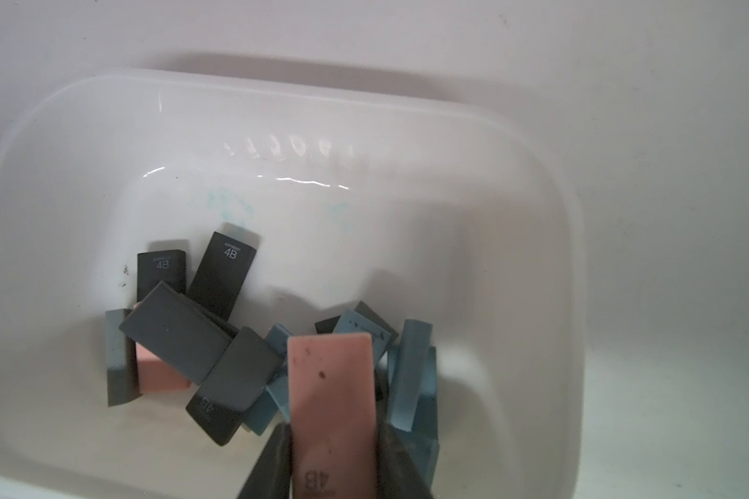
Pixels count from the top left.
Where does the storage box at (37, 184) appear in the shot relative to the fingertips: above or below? The storage box at (37, 184) appears above the fingertips in the shot.
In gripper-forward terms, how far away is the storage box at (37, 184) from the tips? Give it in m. About 0.086 m.
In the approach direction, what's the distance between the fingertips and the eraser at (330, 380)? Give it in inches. 0.2 in more.
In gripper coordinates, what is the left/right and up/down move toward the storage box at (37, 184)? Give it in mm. Go 141 mm left and 50 mm up.
